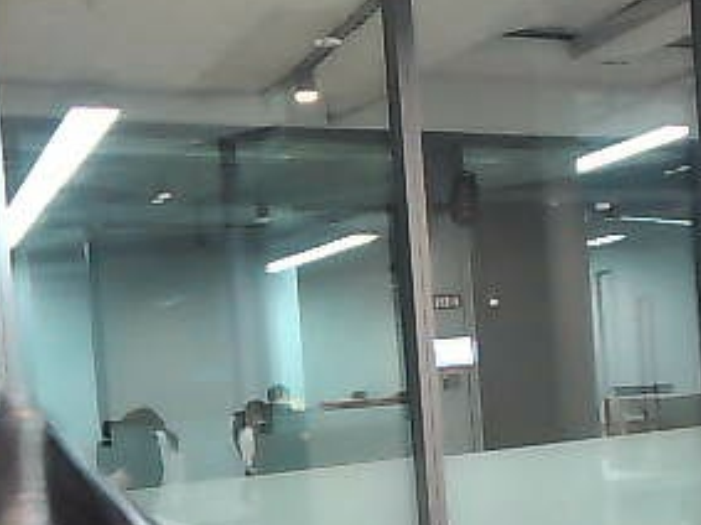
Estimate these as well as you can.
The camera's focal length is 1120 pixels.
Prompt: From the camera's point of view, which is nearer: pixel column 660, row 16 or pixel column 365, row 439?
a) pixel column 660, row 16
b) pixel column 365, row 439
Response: b) pixel column 365, row 439

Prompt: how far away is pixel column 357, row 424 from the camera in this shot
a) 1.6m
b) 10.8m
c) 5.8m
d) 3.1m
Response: d) 3.1m

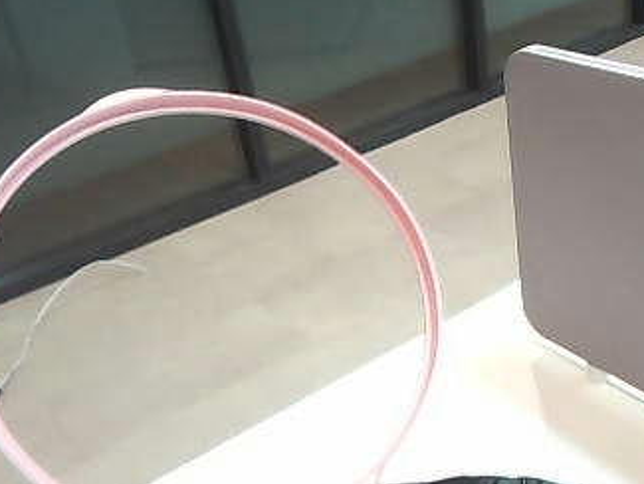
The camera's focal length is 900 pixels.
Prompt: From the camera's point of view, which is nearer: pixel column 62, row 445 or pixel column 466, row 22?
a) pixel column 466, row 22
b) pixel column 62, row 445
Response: b) pixel column 62, row 445

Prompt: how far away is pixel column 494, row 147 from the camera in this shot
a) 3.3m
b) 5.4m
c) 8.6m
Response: a) 3.3m

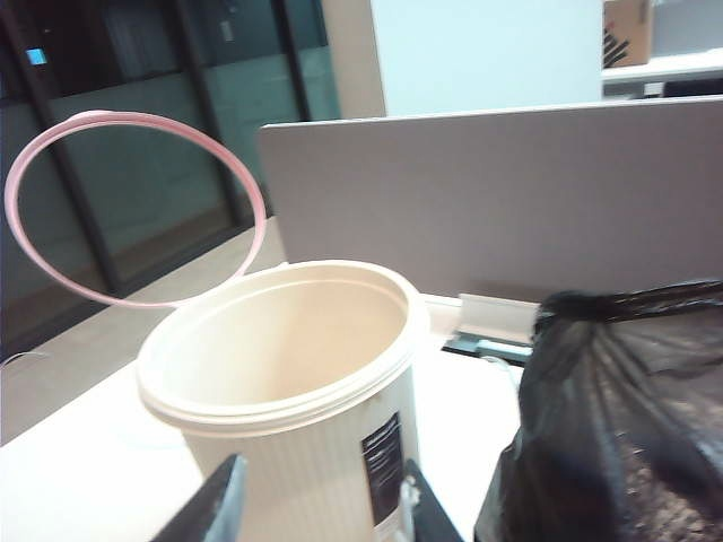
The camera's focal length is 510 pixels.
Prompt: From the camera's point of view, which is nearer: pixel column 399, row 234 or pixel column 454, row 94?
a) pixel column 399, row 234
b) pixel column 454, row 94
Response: a) pixel column 399, row 234

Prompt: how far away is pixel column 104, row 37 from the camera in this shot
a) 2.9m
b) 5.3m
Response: a) 2.9m

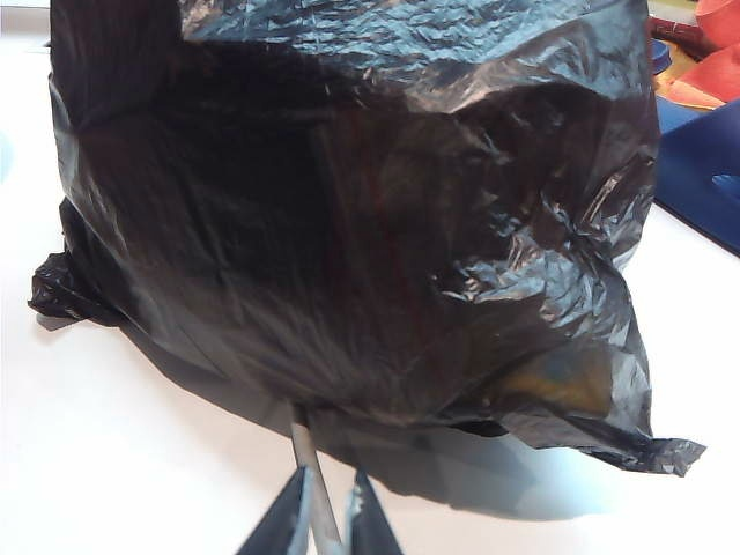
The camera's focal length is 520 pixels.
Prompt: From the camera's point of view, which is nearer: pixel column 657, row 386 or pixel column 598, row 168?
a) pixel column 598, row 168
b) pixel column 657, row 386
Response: a) pixel column 598, row 168

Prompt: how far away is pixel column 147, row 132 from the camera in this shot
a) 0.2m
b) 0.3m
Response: a) 0.2m

